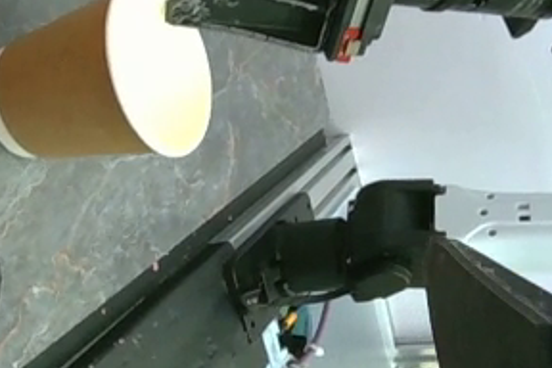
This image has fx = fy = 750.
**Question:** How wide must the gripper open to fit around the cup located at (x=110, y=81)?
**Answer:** 72mm.

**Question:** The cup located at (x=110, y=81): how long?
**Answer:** 115mm.

